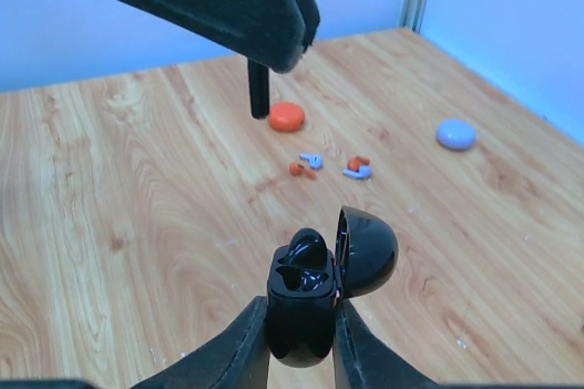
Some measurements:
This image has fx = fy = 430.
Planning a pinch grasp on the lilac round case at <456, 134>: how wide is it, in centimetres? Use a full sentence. Width-wise, the lilac round case at <456, 134> comes in at 5.0 centimeters.
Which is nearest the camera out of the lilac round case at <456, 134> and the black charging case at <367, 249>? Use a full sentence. Between the lilac round case at <456, 134> and the black charging case at <367, 249>, the one more in the foreground is the black charging case.
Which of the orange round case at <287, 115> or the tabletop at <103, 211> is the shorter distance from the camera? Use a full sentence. Comparing how far the orange round case at <287, 115> and the tabletop are from the camera, the nearer is the tabletop.
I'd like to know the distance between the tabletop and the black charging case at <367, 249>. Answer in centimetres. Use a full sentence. Measured point to point, the tabletop and the black charging case at <367, 249> are 40.3 centimeters apart.
